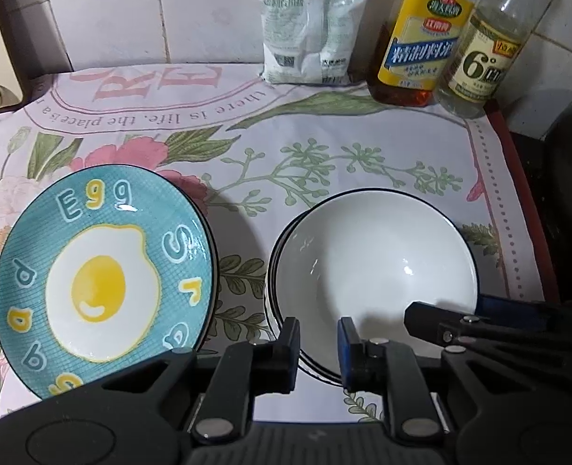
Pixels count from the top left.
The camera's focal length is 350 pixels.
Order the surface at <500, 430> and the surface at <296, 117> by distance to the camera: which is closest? surface at <500, 430>
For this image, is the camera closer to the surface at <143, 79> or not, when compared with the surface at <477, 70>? No
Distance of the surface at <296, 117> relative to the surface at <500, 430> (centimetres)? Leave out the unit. 35.7
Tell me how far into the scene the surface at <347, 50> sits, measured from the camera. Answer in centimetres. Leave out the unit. 34.7
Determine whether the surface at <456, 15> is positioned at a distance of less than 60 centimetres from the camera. Yes
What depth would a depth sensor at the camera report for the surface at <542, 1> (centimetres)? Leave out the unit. 25.9
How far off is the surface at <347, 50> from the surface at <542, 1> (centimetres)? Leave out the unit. 25.2
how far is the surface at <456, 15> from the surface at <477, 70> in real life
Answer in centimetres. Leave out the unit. 8.2
